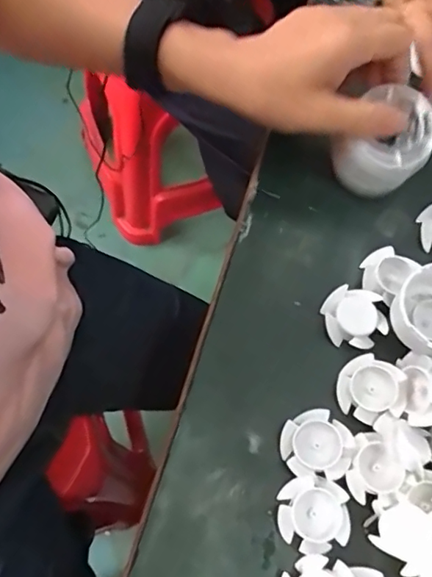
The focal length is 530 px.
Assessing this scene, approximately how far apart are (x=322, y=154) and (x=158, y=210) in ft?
2.248

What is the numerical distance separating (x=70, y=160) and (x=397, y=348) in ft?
3.107

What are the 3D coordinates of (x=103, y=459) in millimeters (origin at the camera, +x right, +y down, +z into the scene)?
(-135, 205, 634)

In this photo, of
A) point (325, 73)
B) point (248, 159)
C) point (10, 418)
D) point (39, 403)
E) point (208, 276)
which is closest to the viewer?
point (325, 73)

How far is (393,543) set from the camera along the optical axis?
297 millimetres

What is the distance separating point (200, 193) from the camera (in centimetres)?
100.7

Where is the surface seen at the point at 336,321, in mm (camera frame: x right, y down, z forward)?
(77, 21, 343)

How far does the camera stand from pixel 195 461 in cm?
31.5

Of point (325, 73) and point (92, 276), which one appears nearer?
point (325, 73)

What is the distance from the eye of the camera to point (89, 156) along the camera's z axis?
112.0 centimetres

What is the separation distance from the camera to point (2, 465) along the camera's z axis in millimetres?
439

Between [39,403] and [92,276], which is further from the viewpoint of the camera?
[92,276]

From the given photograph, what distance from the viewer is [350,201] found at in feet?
1.309

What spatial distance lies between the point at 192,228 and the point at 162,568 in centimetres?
92.0

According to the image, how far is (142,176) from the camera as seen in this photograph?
39.04 inches

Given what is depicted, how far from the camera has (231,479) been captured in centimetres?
31.3

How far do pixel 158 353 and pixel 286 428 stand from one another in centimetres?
29.2

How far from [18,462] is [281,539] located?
0.887 feet

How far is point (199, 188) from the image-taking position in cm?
100.0

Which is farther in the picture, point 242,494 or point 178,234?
point 178,234

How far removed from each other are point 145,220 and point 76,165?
0.667 feet

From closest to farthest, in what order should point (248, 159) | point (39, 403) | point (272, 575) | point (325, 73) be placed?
point (272, 575), point (325, 73), point (39, 403), point (248, 159)

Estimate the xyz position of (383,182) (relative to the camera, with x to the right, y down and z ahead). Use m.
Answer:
(0.114, -0.072, 0.365)
